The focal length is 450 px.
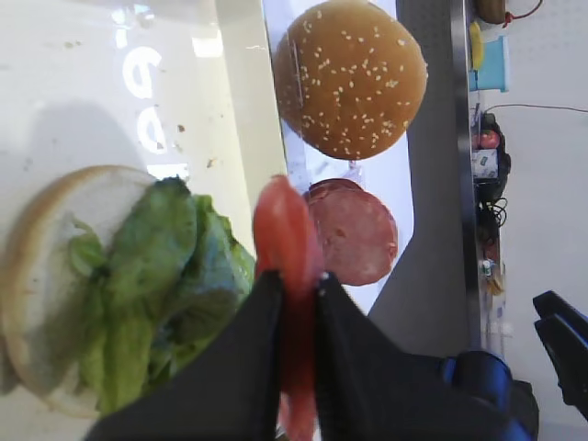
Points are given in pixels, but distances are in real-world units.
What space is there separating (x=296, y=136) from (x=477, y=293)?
1345 mm

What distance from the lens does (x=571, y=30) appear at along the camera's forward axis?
150.6 cm

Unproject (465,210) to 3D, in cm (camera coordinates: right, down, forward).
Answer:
(52.1, 3.7, 138.6)

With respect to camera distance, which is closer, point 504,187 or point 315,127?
point 315,127

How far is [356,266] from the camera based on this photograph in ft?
0.923

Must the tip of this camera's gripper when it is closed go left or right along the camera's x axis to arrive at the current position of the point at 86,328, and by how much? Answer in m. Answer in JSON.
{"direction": "left", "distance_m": 0.058}

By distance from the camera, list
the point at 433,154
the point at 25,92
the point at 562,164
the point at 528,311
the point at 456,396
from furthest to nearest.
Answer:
1. the point at 528,311
2. the point at 562,164
3. the point at 433,154
4. the point at 25,92
5. the point at 456,396

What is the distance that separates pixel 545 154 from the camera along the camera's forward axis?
5.160 feet

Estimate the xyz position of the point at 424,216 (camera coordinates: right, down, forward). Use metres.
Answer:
(0.418, 0.057, 1.456)

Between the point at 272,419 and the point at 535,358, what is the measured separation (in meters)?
1.978

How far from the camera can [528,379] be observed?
1.767 m

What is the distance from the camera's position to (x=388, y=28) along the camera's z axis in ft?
0.804

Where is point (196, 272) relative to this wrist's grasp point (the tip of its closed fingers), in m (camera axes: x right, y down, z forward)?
(-0.037, -0.001, 0.043)

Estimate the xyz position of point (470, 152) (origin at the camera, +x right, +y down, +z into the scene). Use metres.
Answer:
(0.514, -0.134, 1.325)

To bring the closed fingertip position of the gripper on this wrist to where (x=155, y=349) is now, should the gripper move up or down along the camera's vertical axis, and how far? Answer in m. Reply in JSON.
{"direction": "down", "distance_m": 0.026}

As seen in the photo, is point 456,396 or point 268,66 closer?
point 456,396

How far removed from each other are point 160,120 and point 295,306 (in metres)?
0.126

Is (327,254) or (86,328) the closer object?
(86,328)

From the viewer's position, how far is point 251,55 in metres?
0.246

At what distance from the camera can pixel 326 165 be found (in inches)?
15.38

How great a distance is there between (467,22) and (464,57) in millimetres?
96

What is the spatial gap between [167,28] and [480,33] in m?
1.301

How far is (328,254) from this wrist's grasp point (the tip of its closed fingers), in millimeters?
168

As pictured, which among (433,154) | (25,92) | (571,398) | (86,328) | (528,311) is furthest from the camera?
(528,311)

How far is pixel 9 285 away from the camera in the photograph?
0.433ft

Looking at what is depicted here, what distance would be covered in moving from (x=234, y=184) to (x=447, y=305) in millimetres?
1430

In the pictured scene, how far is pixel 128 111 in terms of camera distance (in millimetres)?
185
